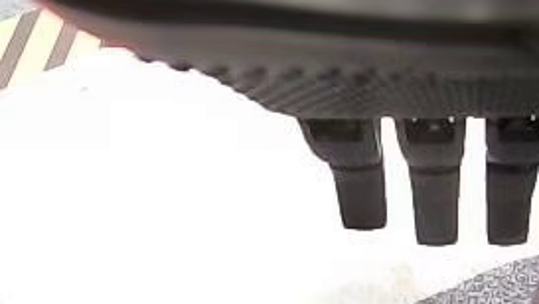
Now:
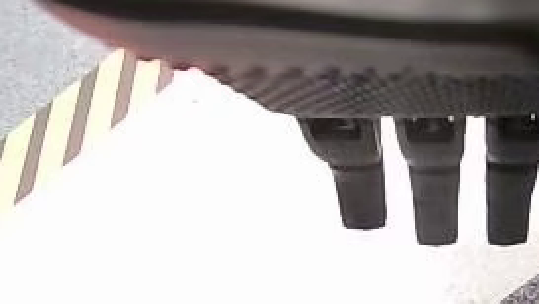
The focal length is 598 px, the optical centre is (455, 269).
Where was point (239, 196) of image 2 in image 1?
[115, 194]
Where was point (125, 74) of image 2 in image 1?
[15, 48]
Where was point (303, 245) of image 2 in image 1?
[171, 253]
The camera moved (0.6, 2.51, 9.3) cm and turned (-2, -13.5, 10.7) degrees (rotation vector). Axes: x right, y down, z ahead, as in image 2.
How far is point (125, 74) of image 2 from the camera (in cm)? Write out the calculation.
In image 1: (15, 48)
Lens distortion: small
Corrected for the turn = (15, 48) rotated by (2, 13.5, -10.7) degrees = (170, 119)
Disparity in x = 170 - 125 = 45 px
Pixels from centre = 170 - 455 = -285 px
Depth = (focal length * move right - pixels from centre * move ahead) / disparity = (598 * 0.6 - (-285) * 9.3) / 45 = (358.8 - (-2650.5)) / 45 = 3009.3 / 45 = 66.9 cm
